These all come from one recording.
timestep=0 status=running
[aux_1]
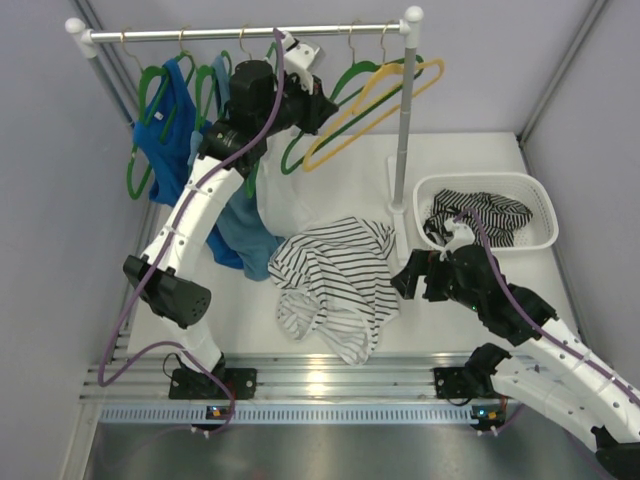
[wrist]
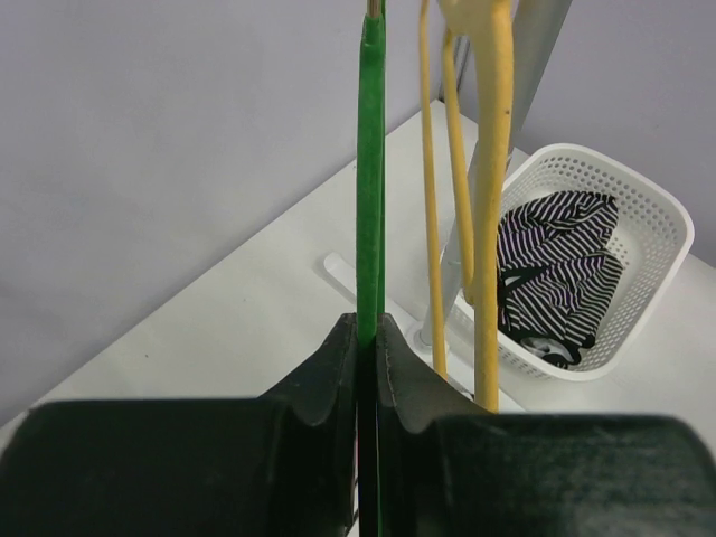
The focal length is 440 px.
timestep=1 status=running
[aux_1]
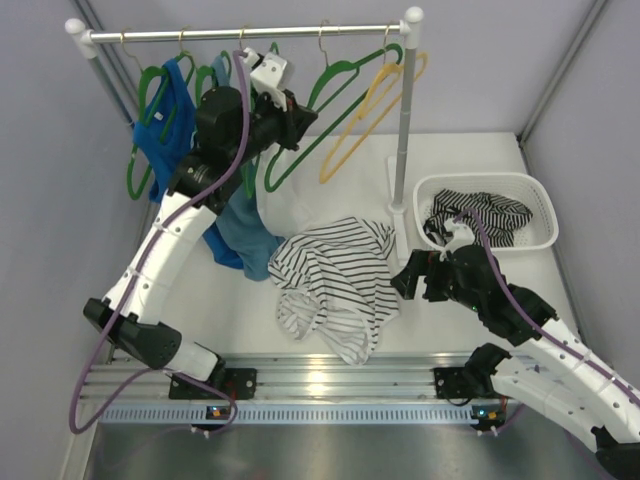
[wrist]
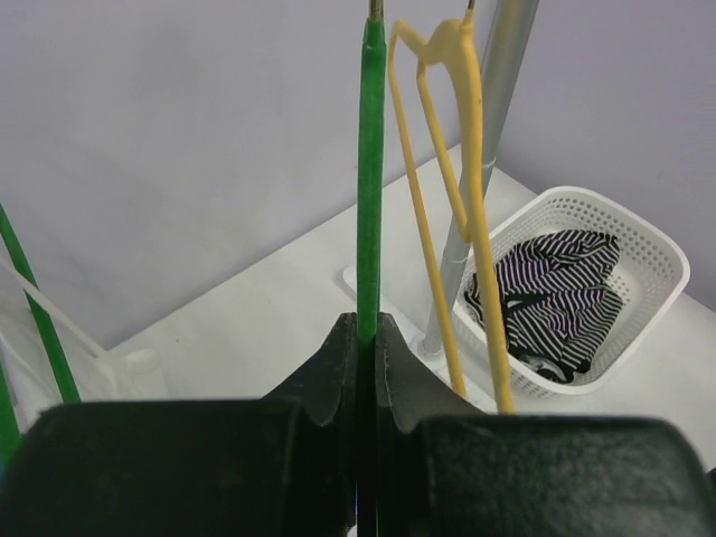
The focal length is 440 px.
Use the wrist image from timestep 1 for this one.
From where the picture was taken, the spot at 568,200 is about 28.7 inches away.
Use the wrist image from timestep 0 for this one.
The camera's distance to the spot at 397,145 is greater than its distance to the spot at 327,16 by 9.7 inches.
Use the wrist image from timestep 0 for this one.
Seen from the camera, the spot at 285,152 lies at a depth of 24.1 inches.
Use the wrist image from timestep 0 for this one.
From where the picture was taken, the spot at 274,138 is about 22.6 inches away.
